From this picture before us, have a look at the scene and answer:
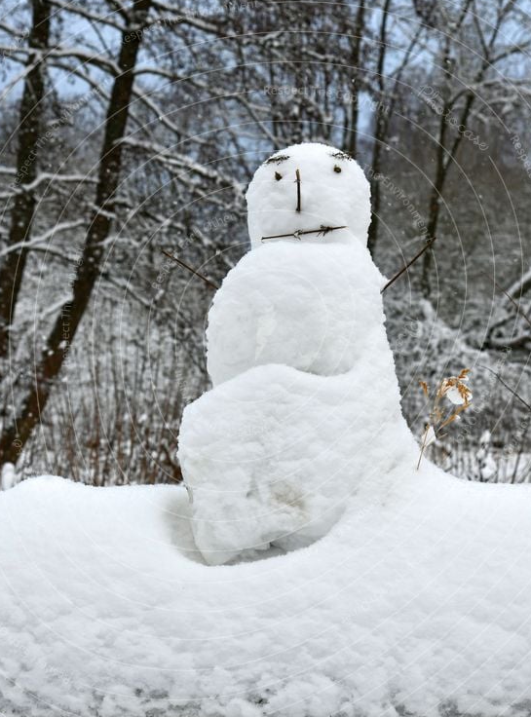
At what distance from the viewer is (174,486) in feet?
10.1

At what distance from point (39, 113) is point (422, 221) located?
4170 millimetres

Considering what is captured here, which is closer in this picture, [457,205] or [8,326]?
[8,326]

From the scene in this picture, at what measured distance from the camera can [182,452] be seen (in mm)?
2503

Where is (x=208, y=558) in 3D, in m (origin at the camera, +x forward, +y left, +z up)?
(2.46, 0.20, -0.70)

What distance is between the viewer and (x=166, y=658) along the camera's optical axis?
2.07 metres

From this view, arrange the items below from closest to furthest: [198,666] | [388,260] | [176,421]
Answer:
[198,666], [176,421], [388,260]

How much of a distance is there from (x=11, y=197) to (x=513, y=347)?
18.4 ft

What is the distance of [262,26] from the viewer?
6.95 meters

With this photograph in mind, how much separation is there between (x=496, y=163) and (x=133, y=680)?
8.00m

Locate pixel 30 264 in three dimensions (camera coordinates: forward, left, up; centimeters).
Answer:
(830, 279, 112)

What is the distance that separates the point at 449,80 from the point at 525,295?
2.78m

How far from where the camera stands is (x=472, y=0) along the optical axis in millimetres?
7786

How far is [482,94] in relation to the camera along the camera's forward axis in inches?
344

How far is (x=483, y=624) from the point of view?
2.07 metres

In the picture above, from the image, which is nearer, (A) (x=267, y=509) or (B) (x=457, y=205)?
(A) (x=267, y=509)

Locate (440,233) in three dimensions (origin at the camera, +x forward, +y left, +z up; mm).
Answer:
(9526, -2391, 1708)

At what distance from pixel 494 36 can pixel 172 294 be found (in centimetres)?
473

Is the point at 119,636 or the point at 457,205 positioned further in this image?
the point at 457,205

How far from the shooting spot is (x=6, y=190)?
7417 millimetres

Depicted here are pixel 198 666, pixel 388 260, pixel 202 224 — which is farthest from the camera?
pixel 388 260

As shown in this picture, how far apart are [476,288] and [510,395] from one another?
8.80ft

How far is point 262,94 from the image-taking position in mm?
6834
